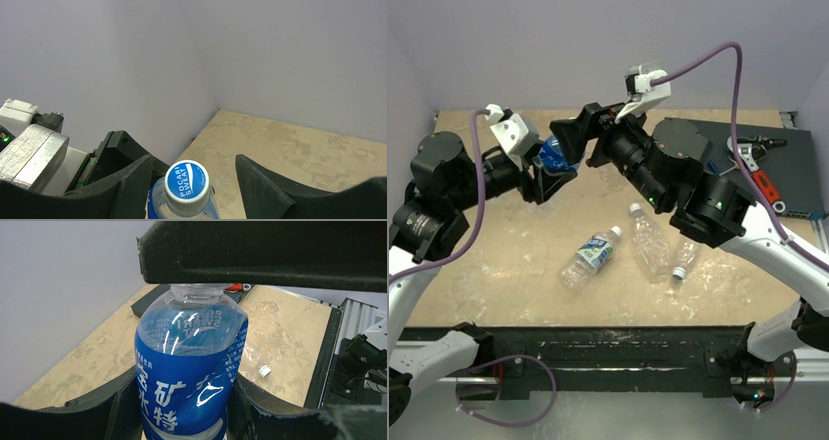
What's the distance to the blue cap at x=187, y=181 from the camera position? [centimetres] Digits only.

12.6

What lateral offset do the fingertips have to make up to be aligned with the blue cap at x=187, y=181? [centimetres] Digits only. Count right as positive.

-0.4

